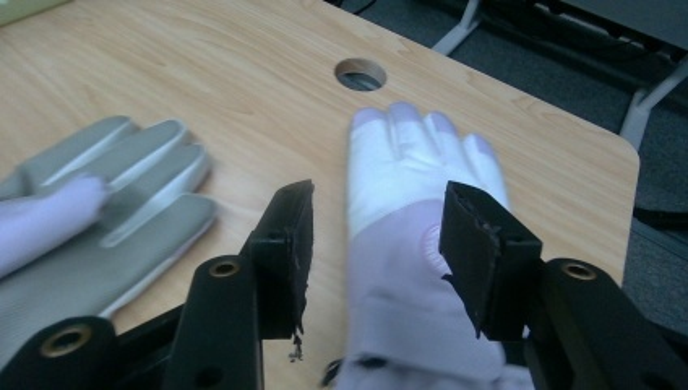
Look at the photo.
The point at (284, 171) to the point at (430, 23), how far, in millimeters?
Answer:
roughly 1535 mm
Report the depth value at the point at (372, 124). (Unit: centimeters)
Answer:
roughly 25.0 cm
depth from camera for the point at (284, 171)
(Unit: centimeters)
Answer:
roughly 25.6 cm
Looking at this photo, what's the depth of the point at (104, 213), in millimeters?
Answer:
roughly 197 mm
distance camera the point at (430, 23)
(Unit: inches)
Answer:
roughly 60.4 in
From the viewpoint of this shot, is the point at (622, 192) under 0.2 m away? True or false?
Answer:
false
